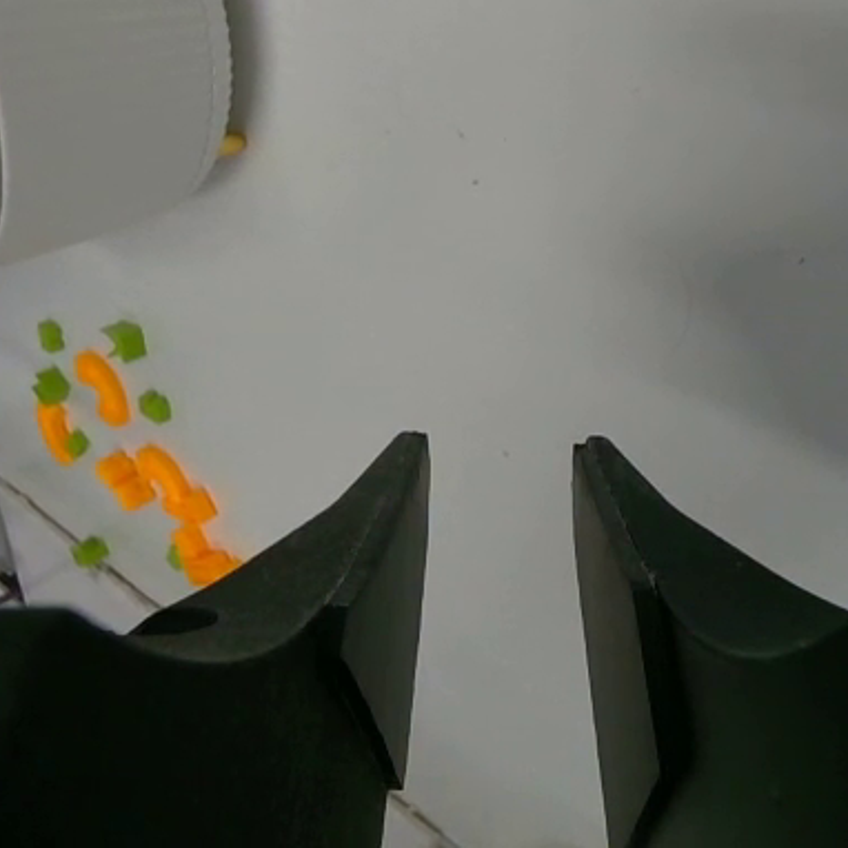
Need the left-right offset of the green lego seen at (127, 338) wrt the fingertips. A rough figure will do.
182 mm to the left
From this vantage point, how far off is the green lego seen at (127, 338)? A rough figure will do.
roughly 418 mm
